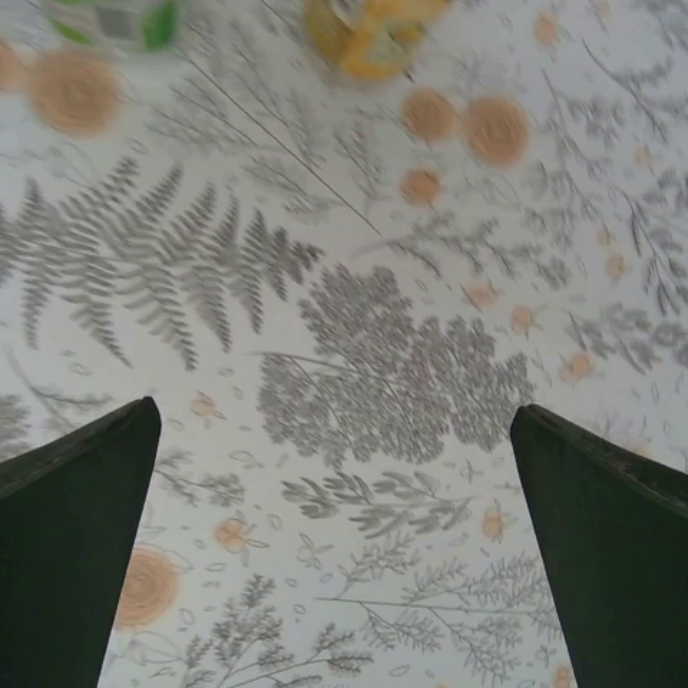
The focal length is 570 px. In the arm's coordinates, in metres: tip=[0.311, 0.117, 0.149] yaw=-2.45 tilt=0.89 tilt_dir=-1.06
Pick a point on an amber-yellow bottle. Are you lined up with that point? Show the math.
Amber-yellow bottle: at (369, 39)
Where the gripper would land if lowered straight down: (278, 379)
Offset right in the picture ≈ 0.033 m
Offset up in the picture ≈ 0.150 m
Picture right, in the arm's axes = (cos(yaw), sin(yaw)) = (cos(-2.45), sin(-2.45)) = (-0.770, -0.638)
Picture up, in the arm's axes = (-sin(yaw), cos(yaw)) = (0.638, -0.770)
Move = offset right × picture right + offset up × picture up = 0.033 × (-0.770, -0.638) + 0.150 × (0.638, -0.770) = (0.070, -0.137) m
Target = tip + move = (0.311, 0.117) + (0.070, -0.137) = (0.381, -0.020) m
Length of the move = √(0.070² + (-0.137)²) = 0.154 m
Lined up (within 0.02 m)? 0.154 ≥ 0.02, so no
